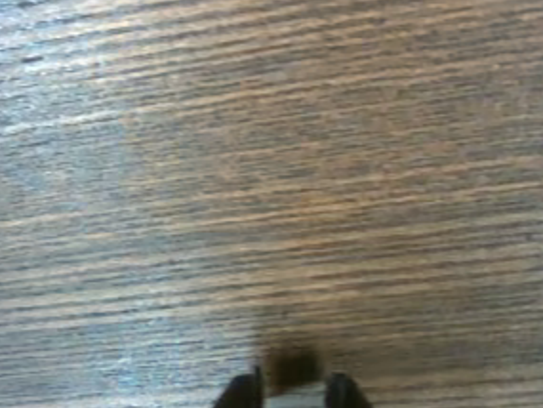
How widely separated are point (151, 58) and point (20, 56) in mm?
20

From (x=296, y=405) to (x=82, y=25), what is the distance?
68 millimetres

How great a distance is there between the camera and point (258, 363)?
0.333 feet

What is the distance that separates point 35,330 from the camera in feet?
0.34

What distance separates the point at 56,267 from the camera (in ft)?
0.33

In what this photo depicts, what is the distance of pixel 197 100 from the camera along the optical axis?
0.293 feet

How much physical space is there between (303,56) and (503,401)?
0.06 metres

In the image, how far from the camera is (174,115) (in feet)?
0.30

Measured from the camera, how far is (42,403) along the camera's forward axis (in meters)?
0.11

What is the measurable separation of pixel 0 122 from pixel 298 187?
4.6 cm

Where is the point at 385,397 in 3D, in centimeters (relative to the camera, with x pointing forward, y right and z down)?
(10.1, 1.9, 3.1)

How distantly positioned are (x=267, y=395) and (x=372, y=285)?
0.03 metres

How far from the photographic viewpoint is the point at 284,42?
0.280 ft

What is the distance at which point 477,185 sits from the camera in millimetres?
88

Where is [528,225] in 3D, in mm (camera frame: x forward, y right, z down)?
(89, 38, 3)

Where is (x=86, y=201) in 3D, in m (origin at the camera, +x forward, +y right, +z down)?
(0.096, -0.028, -0.001)

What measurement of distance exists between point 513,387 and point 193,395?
52mm

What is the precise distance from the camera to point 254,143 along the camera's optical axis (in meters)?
0.09
